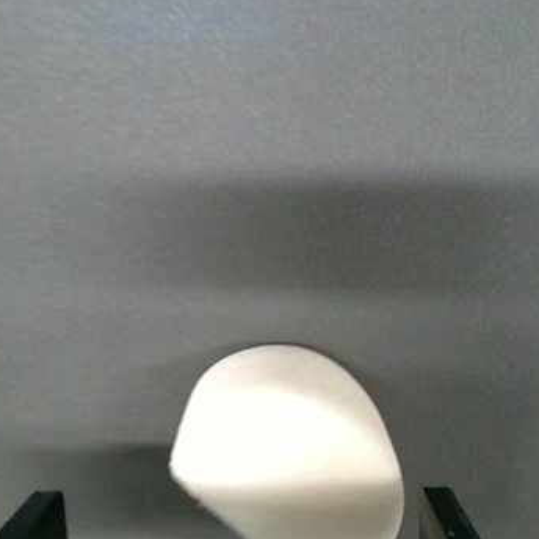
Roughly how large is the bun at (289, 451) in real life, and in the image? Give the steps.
True size: about 6.5 cm
Edge pixels: (200, 377), (395, 538)
Apparent size = sqrt((395 - 200)^2 + (538 - 377)^2) = 253 px
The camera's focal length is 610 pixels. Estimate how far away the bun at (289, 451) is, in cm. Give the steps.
Depth = focal length * true size / apparent size = 610 * 6.5 / 253 = 15.7 cm
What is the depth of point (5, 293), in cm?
16.5
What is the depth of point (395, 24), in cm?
14.4
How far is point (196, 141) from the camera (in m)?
0.15
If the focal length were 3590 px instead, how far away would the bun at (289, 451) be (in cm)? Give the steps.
Depth = focal length * true size / apparent size = 3590 * 6.5 / 253 = 92.2 cm
